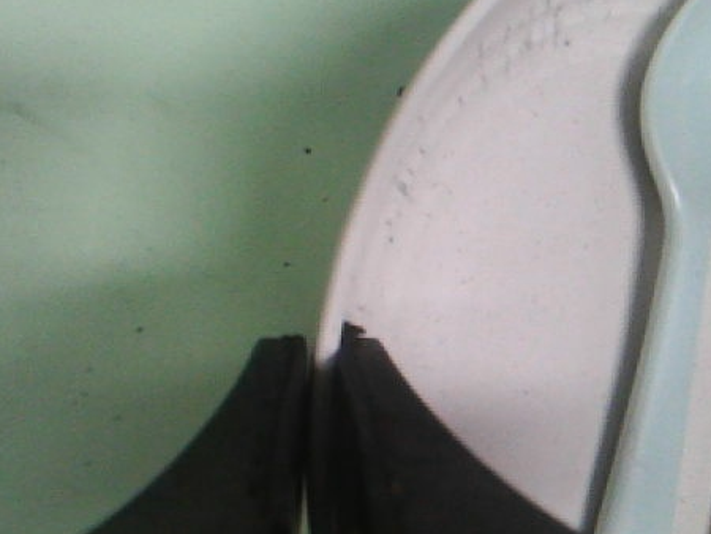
From the look of it, the surface at (688, 177) is 18.8 centimeters from the camera.
Between the surface at (403, 15) and the surface at (688, 177), the distance is 9.9 centimeters.
The photo places the surface at (470, 345) at a depth of 16.3 centimeters.
Seen from the camera, the surface at (348, 400) lies at a depth of 10.2 centimeters.
For the surface at (677, 169) versus the surface at (403, 15), the deeper object is the surface at (403, 15).
